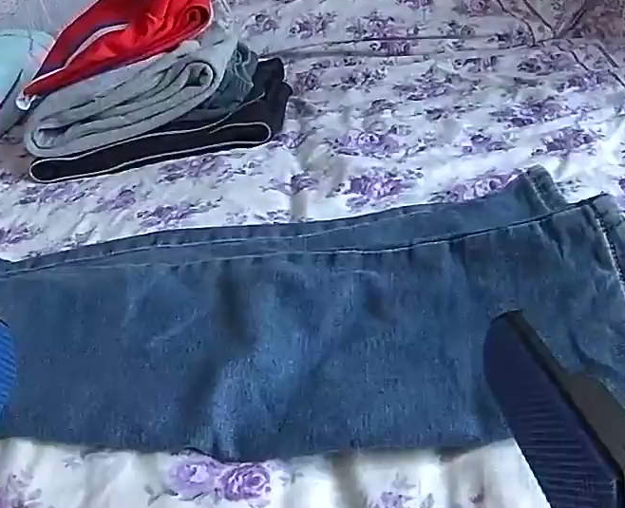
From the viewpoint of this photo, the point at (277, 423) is 0.244 m away.
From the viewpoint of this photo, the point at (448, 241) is 0.304 m away.
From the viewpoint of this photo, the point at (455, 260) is 0.296 m away.
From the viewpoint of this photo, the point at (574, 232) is 0.272 m away.
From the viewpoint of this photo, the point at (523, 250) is 0.280 m away.
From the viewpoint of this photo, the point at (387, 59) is 0.718 m away.
